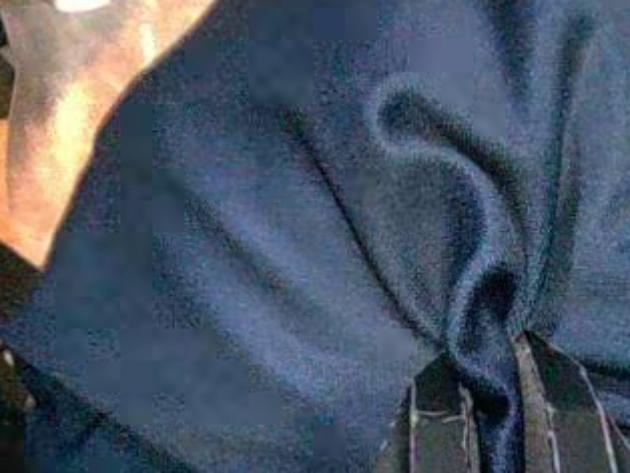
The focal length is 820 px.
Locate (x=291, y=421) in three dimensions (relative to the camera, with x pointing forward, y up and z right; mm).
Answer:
(109, -25, -3)

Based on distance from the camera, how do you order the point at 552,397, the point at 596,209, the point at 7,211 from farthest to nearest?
the point at 7,211 → the point at 596,209 → the point at 552,397

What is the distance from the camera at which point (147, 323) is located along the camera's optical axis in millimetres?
127

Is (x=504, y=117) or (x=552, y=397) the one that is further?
(x=504, y=117)

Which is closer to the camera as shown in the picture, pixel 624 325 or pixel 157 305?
pixel 624 325

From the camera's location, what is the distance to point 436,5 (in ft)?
0.389

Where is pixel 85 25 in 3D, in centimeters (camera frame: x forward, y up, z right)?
(100.3, 24.9, -27.0)

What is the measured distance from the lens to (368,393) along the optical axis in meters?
0.106

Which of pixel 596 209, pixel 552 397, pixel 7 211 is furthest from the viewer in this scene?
pixel 7 211

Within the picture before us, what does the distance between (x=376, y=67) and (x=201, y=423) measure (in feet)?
0.182

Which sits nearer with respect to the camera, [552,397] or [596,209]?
[552,397]

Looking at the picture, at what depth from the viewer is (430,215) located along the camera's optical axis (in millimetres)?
107

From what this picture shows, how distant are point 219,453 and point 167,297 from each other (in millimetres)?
26

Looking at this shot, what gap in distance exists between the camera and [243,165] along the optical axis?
0.126m

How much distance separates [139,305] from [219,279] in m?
0.016

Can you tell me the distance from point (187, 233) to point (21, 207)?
818mm

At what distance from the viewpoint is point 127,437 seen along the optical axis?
0.125 m

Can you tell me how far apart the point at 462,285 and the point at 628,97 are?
0.121 feet

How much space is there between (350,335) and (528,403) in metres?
0.029

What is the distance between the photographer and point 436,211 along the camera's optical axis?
0.107 meters

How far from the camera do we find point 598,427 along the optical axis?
81 millimetres

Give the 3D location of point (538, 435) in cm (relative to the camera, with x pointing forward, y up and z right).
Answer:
(8.0, -2.0, 2.3)

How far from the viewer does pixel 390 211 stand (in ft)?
0.359
